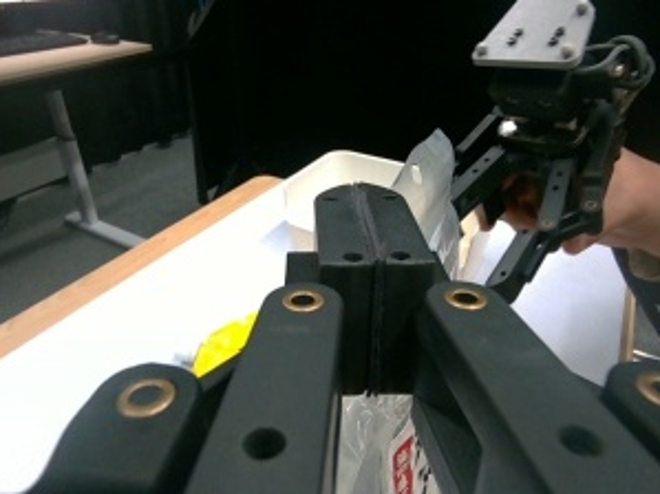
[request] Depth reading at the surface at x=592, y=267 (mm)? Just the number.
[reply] 584
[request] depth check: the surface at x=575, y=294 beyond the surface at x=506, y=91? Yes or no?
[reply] yes
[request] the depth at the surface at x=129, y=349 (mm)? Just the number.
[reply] 460
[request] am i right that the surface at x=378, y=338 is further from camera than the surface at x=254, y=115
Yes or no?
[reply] no
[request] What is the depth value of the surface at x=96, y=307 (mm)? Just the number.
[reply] 513
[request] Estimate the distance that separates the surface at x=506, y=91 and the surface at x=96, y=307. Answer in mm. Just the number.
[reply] 455
